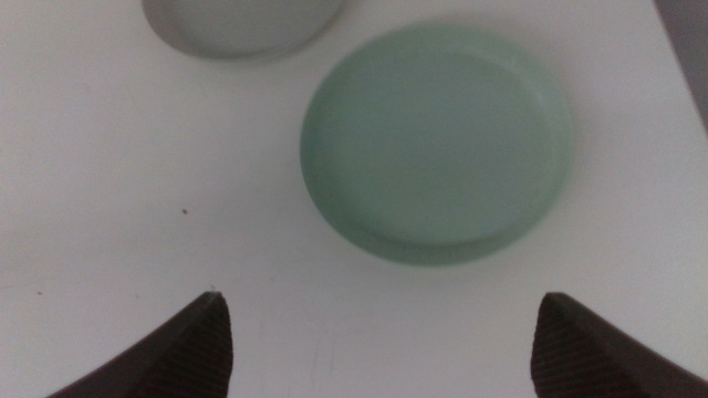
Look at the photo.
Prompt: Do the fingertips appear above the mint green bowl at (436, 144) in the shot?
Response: no

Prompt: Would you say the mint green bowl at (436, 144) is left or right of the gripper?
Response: right

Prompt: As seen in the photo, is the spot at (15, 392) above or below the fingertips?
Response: below

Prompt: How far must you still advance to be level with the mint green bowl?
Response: about 9.8 inches

